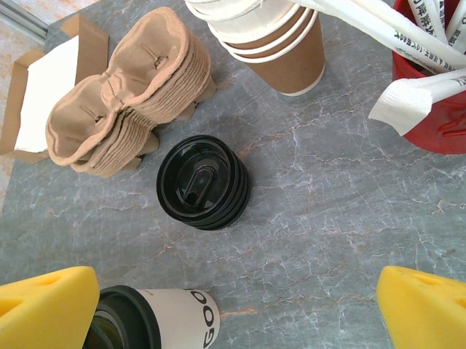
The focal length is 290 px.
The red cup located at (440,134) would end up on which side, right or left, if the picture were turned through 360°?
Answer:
Right.
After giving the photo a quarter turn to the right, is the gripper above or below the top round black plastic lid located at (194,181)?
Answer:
Below.
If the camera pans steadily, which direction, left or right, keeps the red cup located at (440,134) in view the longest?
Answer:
Right.
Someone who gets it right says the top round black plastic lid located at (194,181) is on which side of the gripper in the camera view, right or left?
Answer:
Left.
